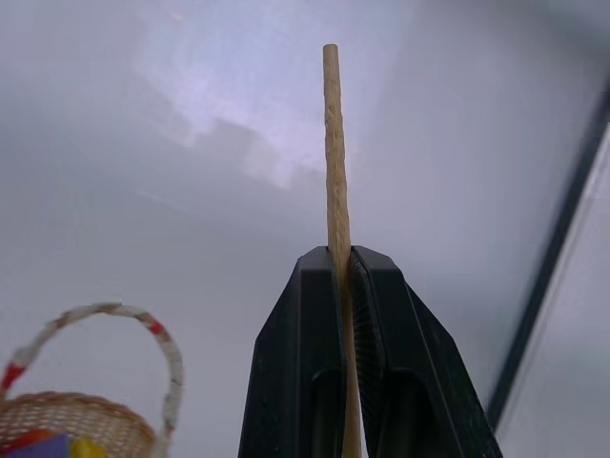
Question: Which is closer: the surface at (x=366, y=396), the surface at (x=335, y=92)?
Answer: surface at (x=366, y=396)

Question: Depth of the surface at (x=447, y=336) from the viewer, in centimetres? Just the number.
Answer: 6.9

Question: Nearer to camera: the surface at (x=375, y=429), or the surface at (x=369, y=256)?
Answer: surface at (x=375, y=429)

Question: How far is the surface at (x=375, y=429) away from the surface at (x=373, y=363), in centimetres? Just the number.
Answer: 1.2

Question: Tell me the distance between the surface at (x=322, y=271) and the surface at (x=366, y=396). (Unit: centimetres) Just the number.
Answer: 2.5

